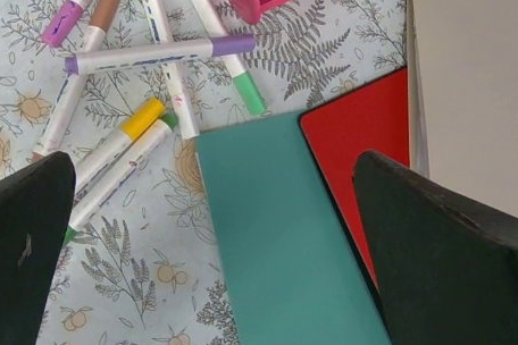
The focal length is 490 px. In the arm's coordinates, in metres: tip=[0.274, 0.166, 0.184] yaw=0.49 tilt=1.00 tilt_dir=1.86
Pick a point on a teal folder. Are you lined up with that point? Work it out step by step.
Teal folder: at (286, 255)
Going straight down, the gripper lands at: (139, 155)
Gap right in the picture ≈ 0.104 m
Gap up in the picture ≈ -0.071 m
Picture right, in the arm's axes = (cos(yaw), sin(yaw)) = (cos(0.49), sin(0.49)) = (0.882, 0.471)
Picture up, in the arm's axes = (-sin(yaw), cos(yaw)) = (-0.471, 0.882)
Move = gap right · picture right + gap up · picture up = 0.104 · (0.882, 0.471) + (-0.071) · (-0.471, 0.882) = (0.125, -0.014) m
Target = tip + move = (0.274, 0.166) + (0.125, -0.014) = (0.399, 0.152) m
Length of the move = √(0.125² + (-0.014)²) = 0.126 m
Lined up (within 0.02 m)? 0.126 ≥ 0.02, so no
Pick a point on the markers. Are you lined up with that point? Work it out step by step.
Markers: at (128, 57)
Going straight down, the gripper lands at: (139, 155)
Gap right in the picture ≈ -0.009 m
Gap up in the picture ≈ 0.060 m
Picture right, in the arm's axes = (cos(yaw), sin(yaw)) = (cos(0.49), sin(0.49)) = (0.882, 0.471)
Picture up, in the arm's axes = (-sin(yaw), cos(yaw)) = (-0.471, 0.882)
Move = gap right · picture right + gap up · picture up = -0.009 · (0.882, 0.471) + 0.060 · (-0.471, 0.882) = (-0.036, 0.049) m
Target = tip + move = (0.274, 0.166) + (-0.036, 0.049) = (0.238, 0.215) m
Length of the move = √((-0.036)² + 0.049²) = 0.061 m
Lined up (within 0.02 m)? 0.061 ≥ 0.02, so no
